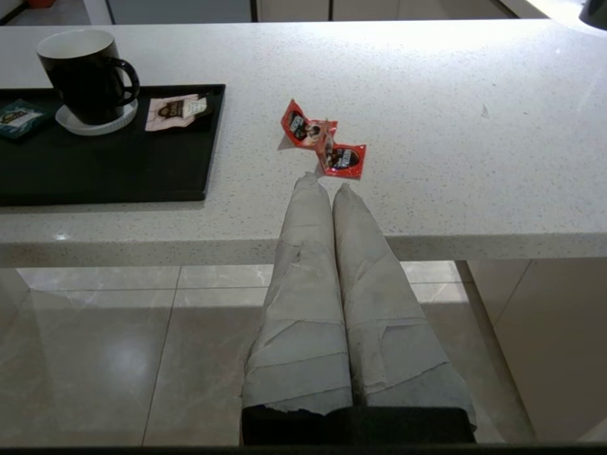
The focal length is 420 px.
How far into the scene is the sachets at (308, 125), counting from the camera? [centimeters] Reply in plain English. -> The sachets at (308, 125) appears at a camera distance of 53.0 cm.
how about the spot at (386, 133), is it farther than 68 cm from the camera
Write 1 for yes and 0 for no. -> 0
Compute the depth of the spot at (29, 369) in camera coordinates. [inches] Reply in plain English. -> Relative to the camera, the spot at (29, 369) sits at a depth of 50.2 in.
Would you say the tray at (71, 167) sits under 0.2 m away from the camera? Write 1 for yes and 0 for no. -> 0
